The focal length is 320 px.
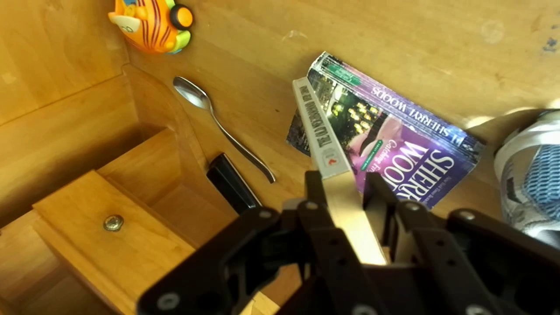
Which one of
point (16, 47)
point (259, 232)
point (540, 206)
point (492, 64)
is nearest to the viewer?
point (259, 232)

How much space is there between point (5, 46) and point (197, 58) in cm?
22.4

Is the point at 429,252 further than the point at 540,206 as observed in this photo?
No

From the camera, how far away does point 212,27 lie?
1.281ft

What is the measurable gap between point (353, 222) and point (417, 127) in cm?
15.9

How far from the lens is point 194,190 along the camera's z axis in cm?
63.5

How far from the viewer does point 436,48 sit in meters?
0.261

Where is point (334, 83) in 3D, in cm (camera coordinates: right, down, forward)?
(4.9, -7.0, 30.0)

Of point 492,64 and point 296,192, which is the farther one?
point 296,192

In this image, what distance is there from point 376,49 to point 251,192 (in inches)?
12.32

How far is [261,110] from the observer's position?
0.420 metres

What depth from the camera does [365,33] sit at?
0.288 m

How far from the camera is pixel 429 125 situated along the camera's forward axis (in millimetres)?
284

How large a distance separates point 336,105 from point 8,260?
1.450 ft

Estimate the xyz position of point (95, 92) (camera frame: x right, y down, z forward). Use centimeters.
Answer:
(-29.6, -10.5, 50.8)

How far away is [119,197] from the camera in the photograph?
0.417 meters

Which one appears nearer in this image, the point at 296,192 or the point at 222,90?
the point at 222,90

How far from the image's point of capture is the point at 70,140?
20.11 inches

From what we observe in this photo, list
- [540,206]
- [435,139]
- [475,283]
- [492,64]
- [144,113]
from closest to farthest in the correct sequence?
[475,283] → [540,206] → [492,64] → [435,139] → [144,113]

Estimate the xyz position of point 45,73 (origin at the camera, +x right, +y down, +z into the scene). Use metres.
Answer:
(-0.324, -0.117, 0.440)

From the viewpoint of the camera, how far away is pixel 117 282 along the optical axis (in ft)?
1.150

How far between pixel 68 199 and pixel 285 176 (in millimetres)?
285

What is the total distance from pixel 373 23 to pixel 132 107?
46.3 cm
